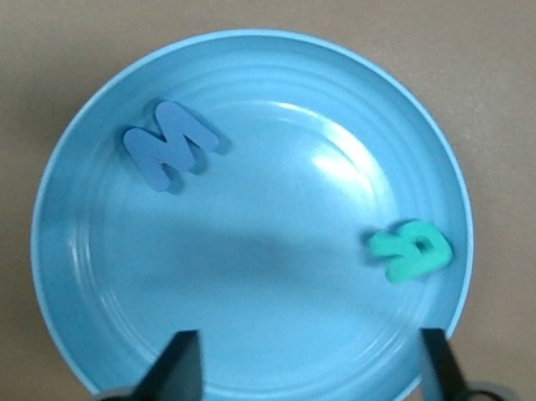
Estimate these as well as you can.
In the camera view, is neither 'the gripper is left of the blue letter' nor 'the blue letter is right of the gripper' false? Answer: No
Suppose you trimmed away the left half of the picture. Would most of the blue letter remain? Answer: No
